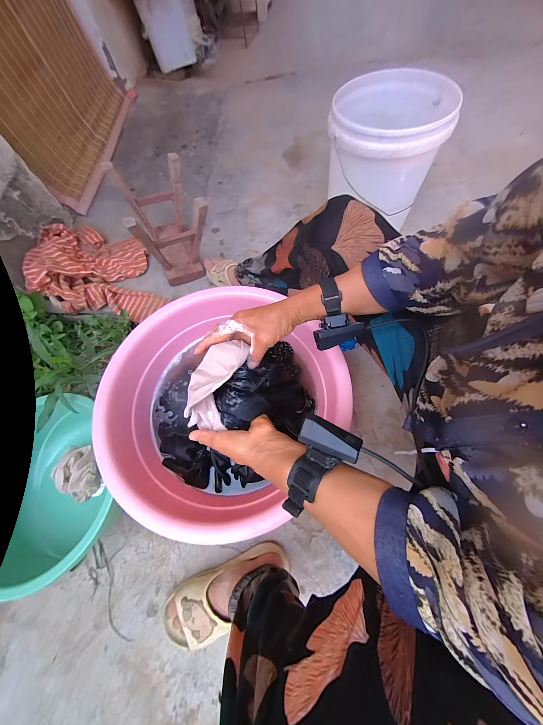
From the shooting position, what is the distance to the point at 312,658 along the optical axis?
0.179 meters

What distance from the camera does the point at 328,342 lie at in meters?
0.351

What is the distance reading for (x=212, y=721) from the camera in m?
0.421

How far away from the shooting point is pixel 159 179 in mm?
996

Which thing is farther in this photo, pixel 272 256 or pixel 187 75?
pixel 187 75

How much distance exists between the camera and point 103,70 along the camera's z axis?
3.368ft

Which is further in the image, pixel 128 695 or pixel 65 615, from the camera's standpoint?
pixel 65 615

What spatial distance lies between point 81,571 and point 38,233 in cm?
91.9

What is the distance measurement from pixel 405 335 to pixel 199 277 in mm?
670

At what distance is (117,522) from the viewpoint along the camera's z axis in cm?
55.2

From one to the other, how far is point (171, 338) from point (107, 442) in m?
0.248

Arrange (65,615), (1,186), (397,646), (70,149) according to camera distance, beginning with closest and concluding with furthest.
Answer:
(397,646) → (65,615) → (1,186) → (70,149)

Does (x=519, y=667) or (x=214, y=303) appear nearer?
(x=519, y=667)

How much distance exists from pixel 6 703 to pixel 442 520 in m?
0.845

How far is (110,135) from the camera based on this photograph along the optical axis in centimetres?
103.2

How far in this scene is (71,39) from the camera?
88.5 cm

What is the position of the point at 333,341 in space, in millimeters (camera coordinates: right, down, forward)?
(91, -31, 351)

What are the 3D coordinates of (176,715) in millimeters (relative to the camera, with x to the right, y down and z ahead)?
(-169, 623, 426)

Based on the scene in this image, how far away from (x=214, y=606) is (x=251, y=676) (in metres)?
0.287

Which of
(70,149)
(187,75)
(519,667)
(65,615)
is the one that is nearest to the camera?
(519,667)

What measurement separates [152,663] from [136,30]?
2236 millimetres

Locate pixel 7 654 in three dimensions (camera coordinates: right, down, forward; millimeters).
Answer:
(-517, 570, 471)

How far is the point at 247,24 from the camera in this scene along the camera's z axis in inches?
62.09
